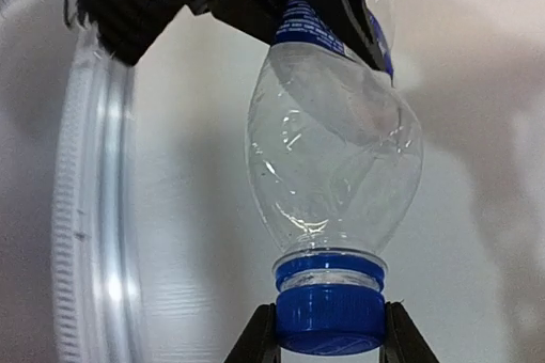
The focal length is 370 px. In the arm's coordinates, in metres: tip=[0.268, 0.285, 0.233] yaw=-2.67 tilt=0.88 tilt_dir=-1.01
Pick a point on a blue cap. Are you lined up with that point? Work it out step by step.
Blue cap: at (324, 319)
Spot straight below the gripper: (328, 322)
Offset right in the picture: about 0.001 m
Offset up in the picture: about 0.002 m
Picture right, in the arm's axes = (cos(yaw), sin(yaw)) = (cos(-2.67), sin(-2.67)) = (-0.891, -0.454)
Picture up, in the arm's axes = (-sin(yaw), cos(yaw)) = (0.454, -0.891)
Move = offset right * picture right + offset up * picture up = 0.001 * (-0.891, -0.454) + 0.002 * (0.454, -0.891) = (0.000, -0.002) m
Goal = tip + move = (0.268, 0.285) + (0.000, -0.002) = (0.268, 0.283) m
Length of the move = sqrt(0.000^2 + (-0.002)^2) = 0.002 m
Lined up (within 0.02 m)? 0.002 < 0.02, so yes
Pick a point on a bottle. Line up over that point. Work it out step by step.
Bottle: at (336, 140)
Spot straight below the gripper: (328, 322)
Offset right in the picture: about 0.004 m
Offset up in the picture: about 0.053 m
Picture right, in the arm's axes = (cos(yaw), sin(yaw)) = (cos(-2.67), sin(-2.67)) = (-0.891, -0.454)
Picture up, in the arm's axes = (-sin(yaw), cos(yaw)) = (0.454, -0.891)
Move = offset right * picture right + offset up * picture up = 0.004 * (-0.891, -0.454) + 0.053 * (0.454, -0.891) = (0.020, -0.049) m
Goal = tip + move = (0.268, 0.285) + (0.020, -0.049) = (0.288, 0.236) m
Length of the move = sqrt(0.020^2 + (-0.049)^2) = 0.053 m
Lined up before moving (within 0.02 m)? 0.053 >= 0.02, so no
